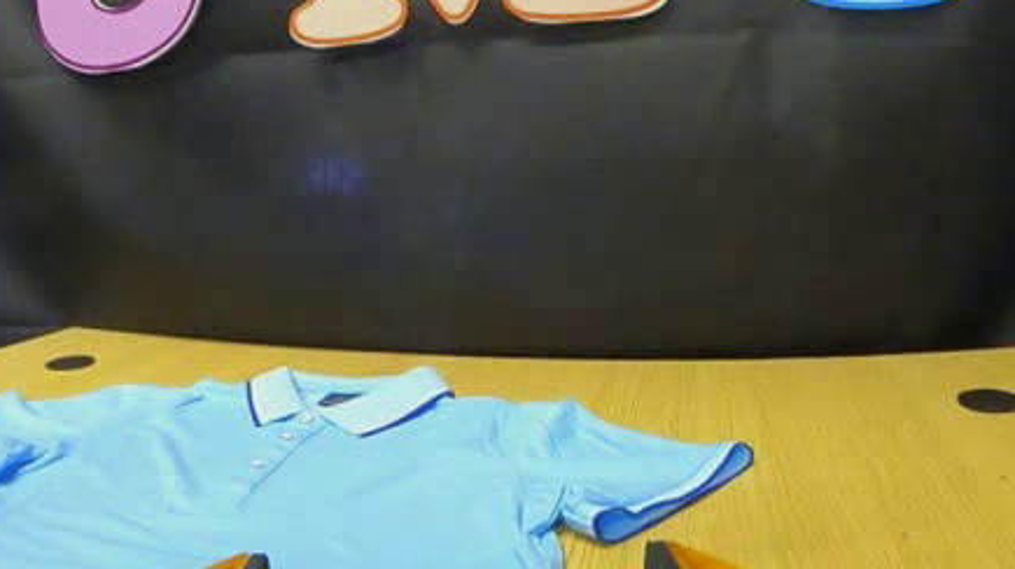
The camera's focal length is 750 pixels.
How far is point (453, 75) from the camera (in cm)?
67.4
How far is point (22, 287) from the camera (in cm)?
84.6
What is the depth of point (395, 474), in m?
0.433
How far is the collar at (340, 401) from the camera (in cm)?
59.9
